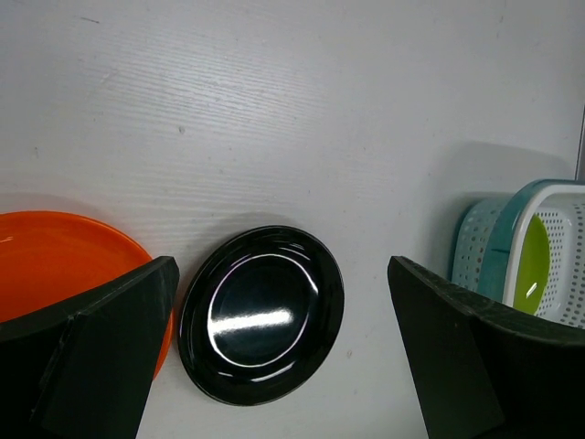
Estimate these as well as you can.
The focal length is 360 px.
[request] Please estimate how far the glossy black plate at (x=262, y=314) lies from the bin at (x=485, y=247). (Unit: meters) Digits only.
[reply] 0.239
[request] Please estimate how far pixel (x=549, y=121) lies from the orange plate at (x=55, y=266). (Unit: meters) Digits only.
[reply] 0.624
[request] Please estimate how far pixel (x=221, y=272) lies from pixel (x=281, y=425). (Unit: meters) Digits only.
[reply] 0.172
